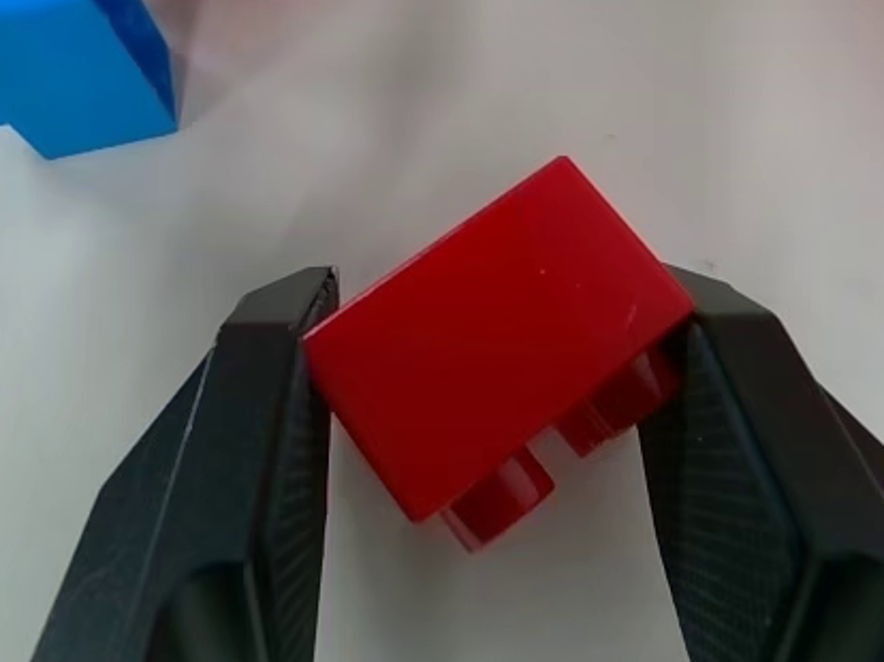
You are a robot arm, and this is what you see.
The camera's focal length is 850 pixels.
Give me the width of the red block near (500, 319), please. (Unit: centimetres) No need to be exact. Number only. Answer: 3
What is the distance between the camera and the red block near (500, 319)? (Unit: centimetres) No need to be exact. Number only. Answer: 8
